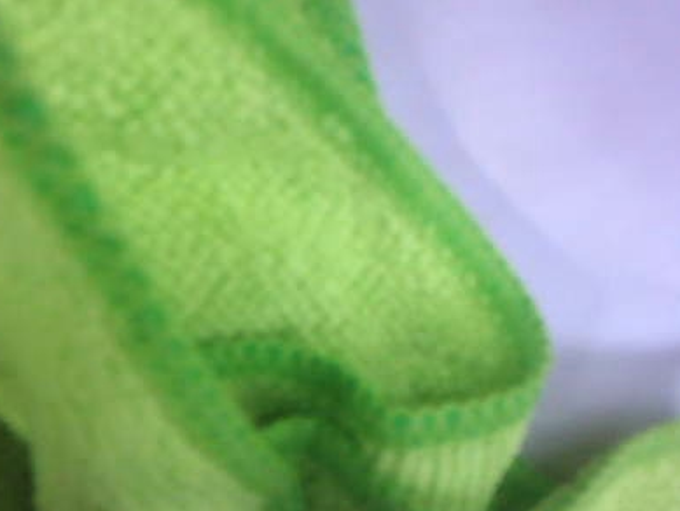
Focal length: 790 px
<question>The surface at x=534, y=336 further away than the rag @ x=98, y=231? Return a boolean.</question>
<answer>True</answer>
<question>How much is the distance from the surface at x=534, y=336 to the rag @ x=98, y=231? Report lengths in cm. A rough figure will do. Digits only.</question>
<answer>6</answer>
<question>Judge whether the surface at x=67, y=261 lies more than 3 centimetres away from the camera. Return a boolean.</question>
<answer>True</answer>
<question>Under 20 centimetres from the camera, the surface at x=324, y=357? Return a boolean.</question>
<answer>True</answer>
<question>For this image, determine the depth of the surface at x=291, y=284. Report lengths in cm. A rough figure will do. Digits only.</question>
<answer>10</answer>
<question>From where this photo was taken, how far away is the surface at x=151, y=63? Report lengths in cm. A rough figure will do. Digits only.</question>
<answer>9</answer>
